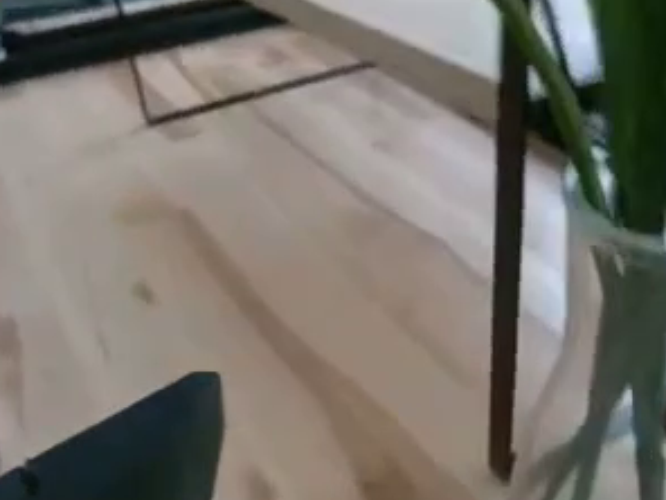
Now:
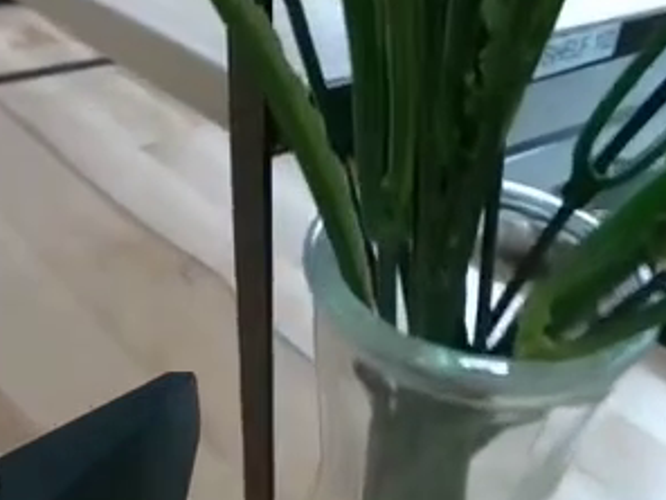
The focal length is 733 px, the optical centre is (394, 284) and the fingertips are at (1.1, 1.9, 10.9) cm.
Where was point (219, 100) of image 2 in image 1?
[468, 89]
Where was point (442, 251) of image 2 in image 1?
[653, 181]
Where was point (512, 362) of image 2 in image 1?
out of view
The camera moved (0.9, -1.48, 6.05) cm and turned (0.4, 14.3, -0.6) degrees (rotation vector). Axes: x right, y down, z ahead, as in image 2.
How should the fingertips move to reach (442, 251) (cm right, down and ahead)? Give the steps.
In image 1: (653, 181)
Lens distortion: small
With the camera's turn undone = (653, 181) rotated by (-0.4, -14.3, 0.6) degrees = (461, 193)
Parallax in y = 193 - 251 = -58 px
Pixels from centre = 193 - 284 = -91 px
Depth = (focal length * move down - pixels from centre * move ahead) / parallax = (733 * (-1.48) - (-91) * 6.05) / (-58) = (-1084.84 - (-550.55)) / (-58) = -534.29 / (-58) = 9.2 cm
Right of the camera = (x - centre x) * depth / focal length = (442 - 394) * 9.2 / 733 = 0.6 cm
Down from the camera = (y - centre y) * depth / focal length = (251 - 284) * 9.2 / 733 = -0.4 cm
Offset = (right, down, depth) - fingertips = (0.6, -0.4, 9.2) - (1.1, 1.9, 10.9) = (-0.5, -2.3, -1.7) cm
Between the fingers? no
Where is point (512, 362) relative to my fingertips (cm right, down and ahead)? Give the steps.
In image 1: out of view, so can't triangulate
Depth ≈ 9.3 cm
Right of the camera = (x - centre x) * depth / focal length = (512 - 394) * 9.3 / 733 = 1.5 cm
Down from the camera = (y - centre y) * depth / focal length = (362 - 284) * 9.3 / 733 = 1.0 cm
Offset = (right, down, depth) - fingertips = (1.5, 1.0, 9.3) - (1.1, 1.9, 10.9) = (0.4, -0.9, -1.6) cm
Between the fingers? maybe
